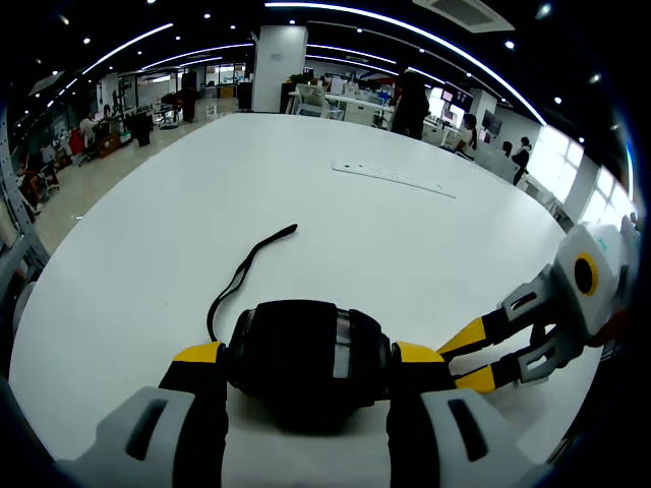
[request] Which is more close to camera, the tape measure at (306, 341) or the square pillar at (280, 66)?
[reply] The tape measure
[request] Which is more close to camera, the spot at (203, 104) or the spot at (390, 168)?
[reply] The spot at (390, 168)
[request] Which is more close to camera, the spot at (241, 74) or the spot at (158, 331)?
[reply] The spot at (158, 331)
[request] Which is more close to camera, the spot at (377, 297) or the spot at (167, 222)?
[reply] The spot at (377, 297)
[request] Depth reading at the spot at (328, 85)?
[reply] 4339 mm
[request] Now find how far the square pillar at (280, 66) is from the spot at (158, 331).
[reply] 5761 mm
